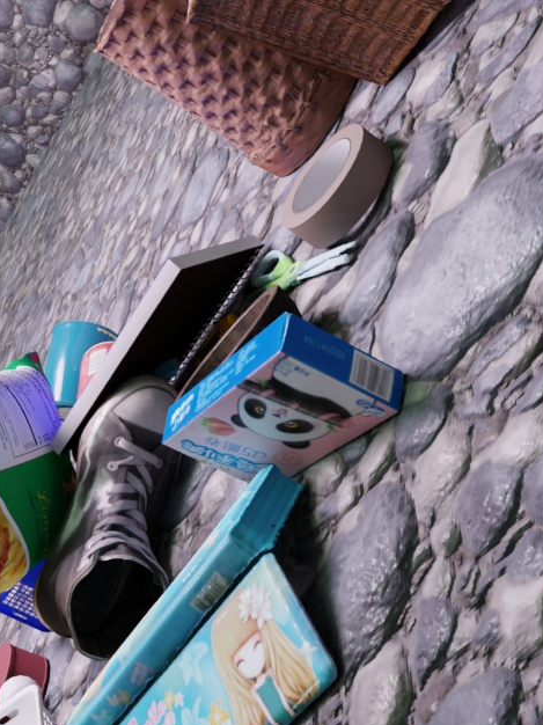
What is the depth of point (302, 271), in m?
0.84
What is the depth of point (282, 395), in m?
0.67
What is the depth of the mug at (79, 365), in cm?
126.8
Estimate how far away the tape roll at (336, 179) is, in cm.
81.4
